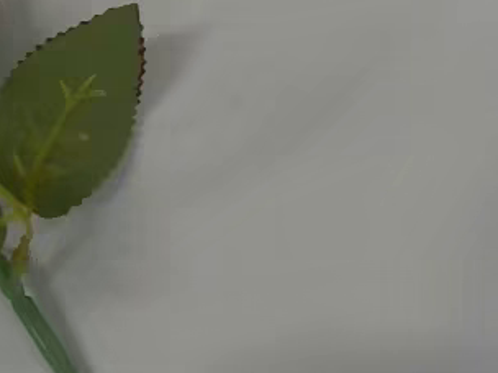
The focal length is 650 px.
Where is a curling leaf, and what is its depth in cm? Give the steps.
Location: (69, 113)
Opposite edges: (5, 187), (139, 30)
Span in pixels = sqrt((139 - 5)^2 + (187 - 30)^2) = 206 px
Real span ≈ 4.8 cm
Distance from the camera = focal length * real span / span in pixels = 650 * 4.8 / 206 = 15.1 cm
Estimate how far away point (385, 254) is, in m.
0.169
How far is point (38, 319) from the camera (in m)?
0.174
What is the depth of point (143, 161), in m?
0.165
